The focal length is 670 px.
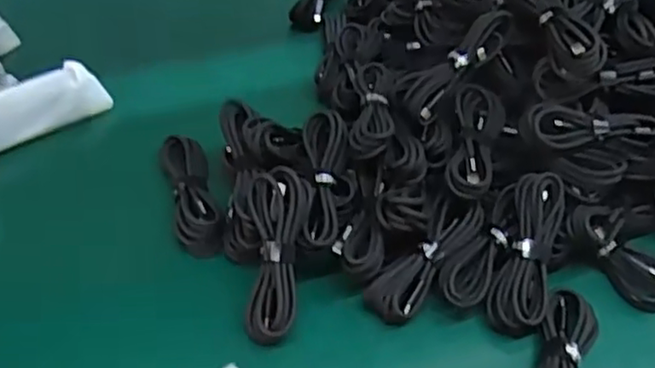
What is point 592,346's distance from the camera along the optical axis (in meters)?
0.454

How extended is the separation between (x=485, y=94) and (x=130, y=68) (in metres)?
0.325

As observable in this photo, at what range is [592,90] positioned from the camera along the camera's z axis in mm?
518

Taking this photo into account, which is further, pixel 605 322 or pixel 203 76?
pixel 203 76

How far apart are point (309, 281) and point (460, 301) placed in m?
0.102

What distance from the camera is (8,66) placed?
0.601 metres

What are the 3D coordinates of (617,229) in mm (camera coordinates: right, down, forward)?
(206, 32, 479)

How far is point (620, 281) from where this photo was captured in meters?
0.483

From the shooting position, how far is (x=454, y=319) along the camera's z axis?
0.461 meters

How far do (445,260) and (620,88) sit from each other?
0.663 ft

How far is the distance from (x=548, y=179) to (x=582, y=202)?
0.114 ft

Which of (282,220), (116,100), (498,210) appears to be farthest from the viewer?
(116,100)

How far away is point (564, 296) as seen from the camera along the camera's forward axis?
0.460 meters

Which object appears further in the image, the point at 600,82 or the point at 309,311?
the point at 600,82

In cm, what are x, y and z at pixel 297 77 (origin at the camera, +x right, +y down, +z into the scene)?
(-2.8, -9.9, 62.4)

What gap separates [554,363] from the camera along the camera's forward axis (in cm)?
42.6

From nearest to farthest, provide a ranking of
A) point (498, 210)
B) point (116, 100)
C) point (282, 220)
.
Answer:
point (282, 220)
point (498, 210)
point (116, 100)

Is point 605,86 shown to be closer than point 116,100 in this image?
Yes

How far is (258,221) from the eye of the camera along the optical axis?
447 mm

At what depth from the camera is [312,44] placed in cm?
65.6

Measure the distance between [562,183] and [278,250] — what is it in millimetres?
209

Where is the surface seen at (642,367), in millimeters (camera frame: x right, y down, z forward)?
(210, 123, 450)

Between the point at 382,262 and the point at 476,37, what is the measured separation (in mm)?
197
